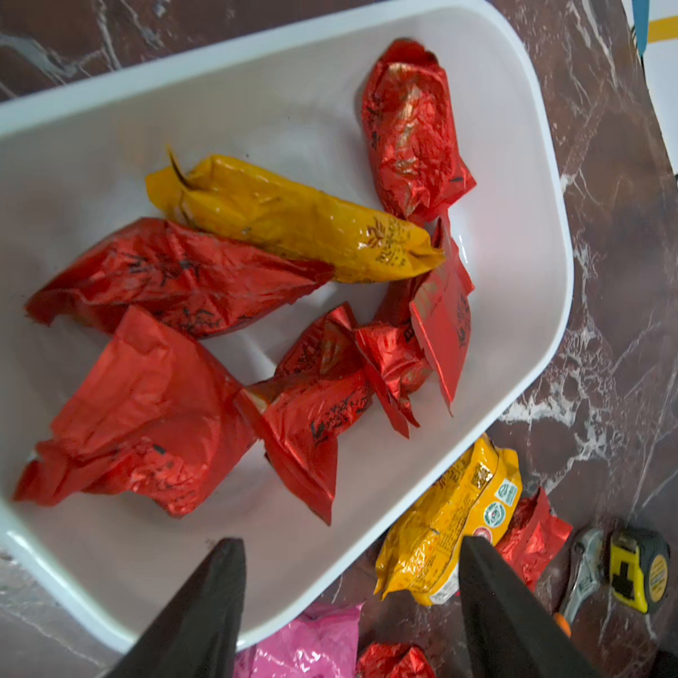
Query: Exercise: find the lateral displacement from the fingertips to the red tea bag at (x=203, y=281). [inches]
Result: 2.0 inches to the left
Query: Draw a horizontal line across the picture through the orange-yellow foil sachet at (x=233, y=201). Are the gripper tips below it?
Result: yes
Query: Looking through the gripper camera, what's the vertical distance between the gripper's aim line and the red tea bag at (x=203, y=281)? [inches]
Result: 1.8 inches up
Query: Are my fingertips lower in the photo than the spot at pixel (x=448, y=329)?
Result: yes
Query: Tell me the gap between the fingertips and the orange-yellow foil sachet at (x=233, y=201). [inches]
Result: about 3.9 inches
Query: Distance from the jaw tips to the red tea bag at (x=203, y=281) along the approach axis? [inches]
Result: about 2.3 inches
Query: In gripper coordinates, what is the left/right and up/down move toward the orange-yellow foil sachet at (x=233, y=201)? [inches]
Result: 1.4 inches to the left and 2.8 inches up
